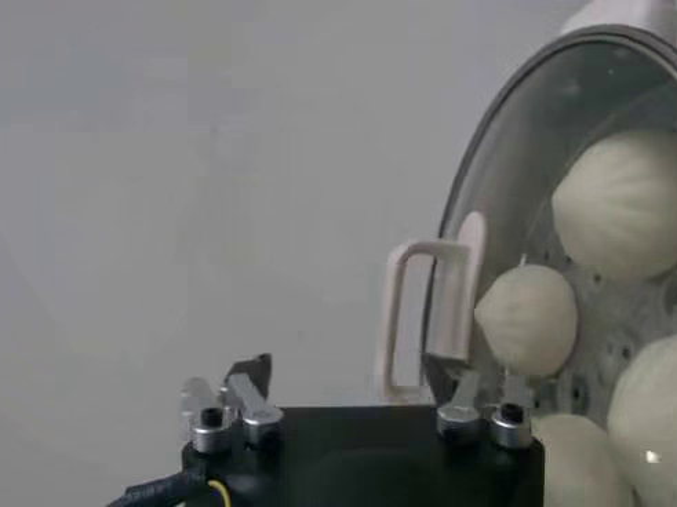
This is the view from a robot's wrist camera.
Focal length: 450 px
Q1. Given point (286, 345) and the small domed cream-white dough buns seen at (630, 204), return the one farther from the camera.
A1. Point (286, 345)

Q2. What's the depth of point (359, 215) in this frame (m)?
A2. 0.555 m

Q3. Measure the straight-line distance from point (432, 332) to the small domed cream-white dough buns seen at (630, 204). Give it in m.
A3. 0.186 m

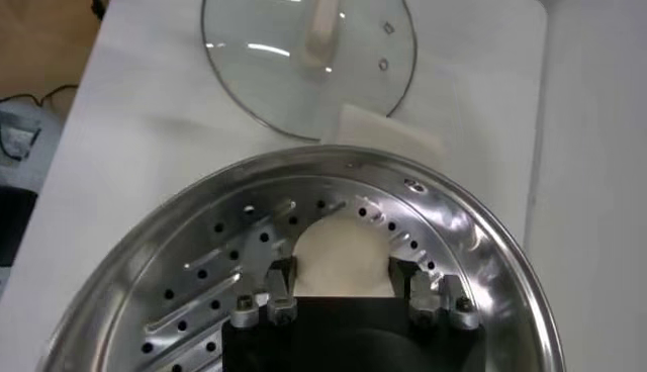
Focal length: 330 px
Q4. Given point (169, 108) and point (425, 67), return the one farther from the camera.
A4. Point (425, 67)

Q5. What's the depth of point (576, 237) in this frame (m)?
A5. 0.400 m

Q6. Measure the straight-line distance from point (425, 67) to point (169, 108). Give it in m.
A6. 0.339 m

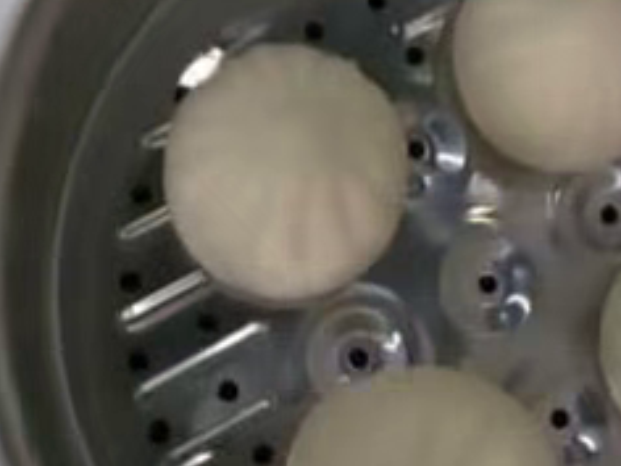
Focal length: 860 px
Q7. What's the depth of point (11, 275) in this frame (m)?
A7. 0.228 m

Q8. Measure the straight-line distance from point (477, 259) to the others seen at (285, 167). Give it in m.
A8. 0.079 m

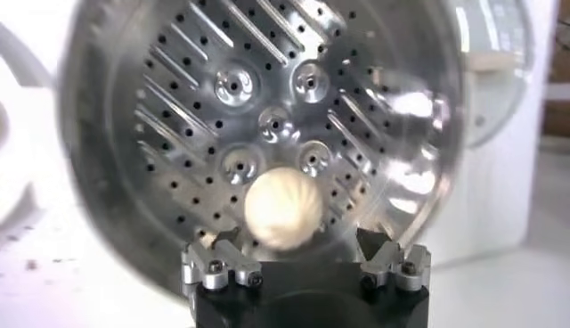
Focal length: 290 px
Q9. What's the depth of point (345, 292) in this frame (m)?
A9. 0.142 m

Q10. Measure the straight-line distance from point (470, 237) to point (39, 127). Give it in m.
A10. 0.749 m

